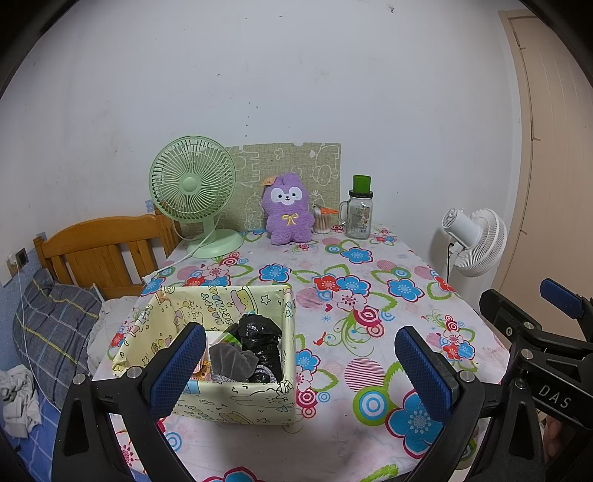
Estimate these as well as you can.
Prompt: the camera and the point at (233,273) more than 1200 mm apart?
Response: no

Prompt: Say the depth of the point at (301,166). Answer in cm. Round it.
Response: approximately 69 cm

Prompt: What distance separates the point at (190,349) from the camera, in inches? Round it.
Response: approximately 3 in

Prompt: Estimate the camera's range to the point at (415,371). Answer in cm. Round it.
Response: approximately 8 cm

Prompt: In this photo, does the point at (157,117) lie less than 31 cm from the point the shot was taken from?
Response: no

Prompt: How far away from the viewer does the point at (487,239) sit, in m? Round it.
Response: approximately 0.61 m

